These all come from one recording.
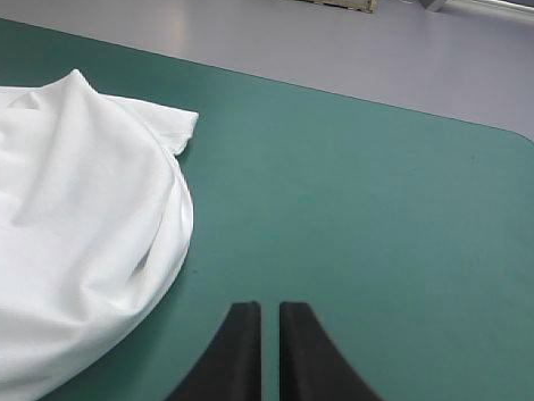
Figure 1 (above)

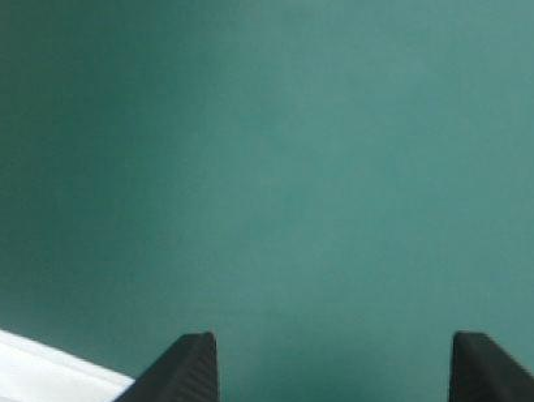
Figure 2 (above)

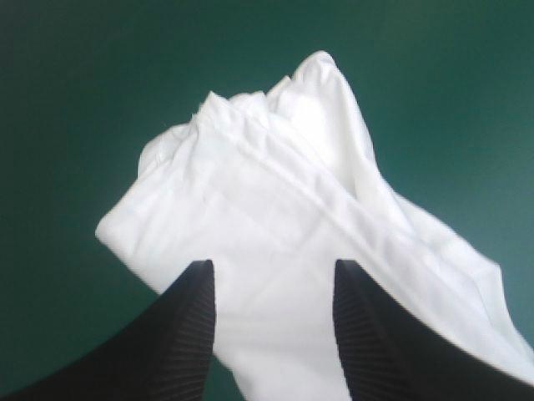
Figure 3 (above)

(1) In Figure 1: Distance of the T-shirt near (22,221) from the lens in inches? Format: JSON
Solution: {"result_in": 15}
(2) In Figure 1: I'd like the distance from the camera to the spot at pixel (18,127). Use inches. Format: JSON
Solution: {"result_in": 17}
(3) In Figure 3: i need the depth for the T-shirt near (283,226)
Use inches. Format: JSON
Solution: {"result_in": 12}
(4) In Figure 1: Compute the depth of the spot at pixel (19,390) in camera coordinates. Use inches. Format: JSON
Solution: {"result_in": 10}
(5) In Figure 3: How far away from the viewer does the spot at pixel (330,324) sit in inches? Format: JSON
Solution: {"result_in": 11}
